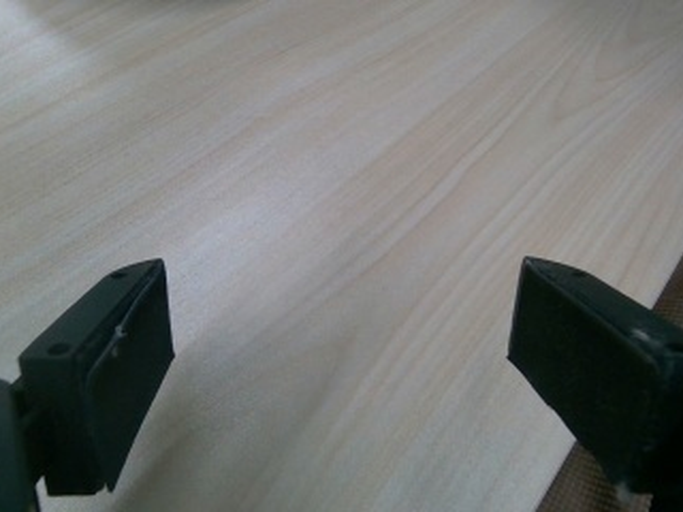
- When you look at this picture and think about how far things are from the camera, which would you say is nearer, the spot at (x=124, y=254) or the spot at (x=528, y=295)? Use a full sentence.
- Between the spot at (x=528, y=295) and the spot at (x=124, y=254), the nearer to the camera turns out to be the spot at (x=528, y=295).
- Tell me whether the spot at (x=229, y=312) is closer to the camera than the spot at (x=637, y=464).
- No
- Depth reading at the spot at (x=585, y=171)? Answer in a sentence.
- The distance from the camera to the spot at (x=585, y=171) comes out to 20.0 cm.
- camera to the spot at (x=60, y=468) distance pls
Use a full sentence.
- Relative to the camera, the spot at (x=60, y=468) sits at a depth of 6.3 cm.
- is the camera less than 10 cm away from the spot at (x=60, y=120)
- No
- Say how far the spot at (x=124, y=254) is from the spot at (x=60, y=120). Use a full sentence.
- distance from the spot at (x=124, y=254) to the spot at (x=60, y=120) is roughly 5.3 cm
